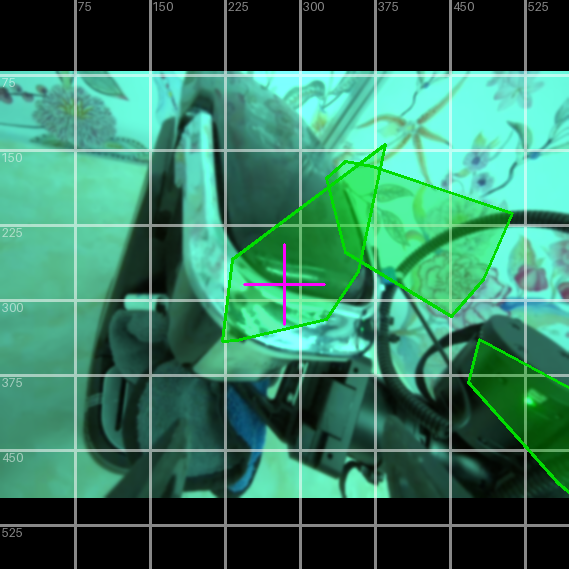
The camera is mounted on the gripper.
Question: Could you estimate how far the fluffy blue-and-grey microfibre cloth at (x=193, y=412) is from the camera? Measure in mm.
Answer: Roughly 170 mm

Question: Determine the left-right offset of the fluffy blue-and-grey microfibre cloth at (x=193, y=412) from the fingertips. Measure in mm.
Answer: Left: 60 mm

